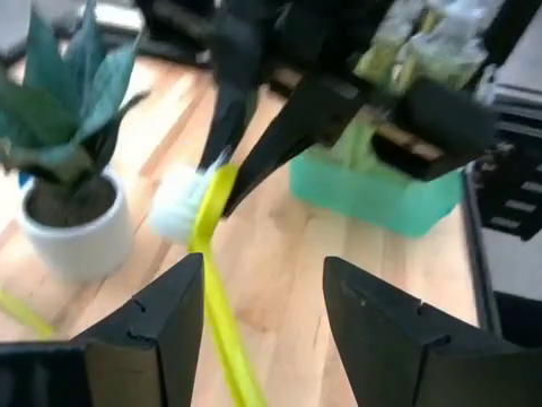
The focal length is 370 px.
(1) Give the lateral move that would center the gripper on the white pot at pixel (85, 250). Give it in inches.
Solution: Left 5.6in
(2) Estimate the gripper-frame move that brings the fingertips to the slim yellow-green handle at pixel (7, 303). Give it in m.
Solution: Left 0.213m / down 0.136m / forward 0.177m
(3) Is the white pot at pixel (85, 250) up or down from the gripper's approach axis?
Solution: Down
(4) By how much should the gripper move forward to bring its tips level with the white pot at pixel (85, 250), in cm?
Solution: 18.9cm
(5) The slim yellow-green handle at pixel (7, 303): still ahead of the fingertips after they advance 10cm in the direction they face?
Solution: Yes
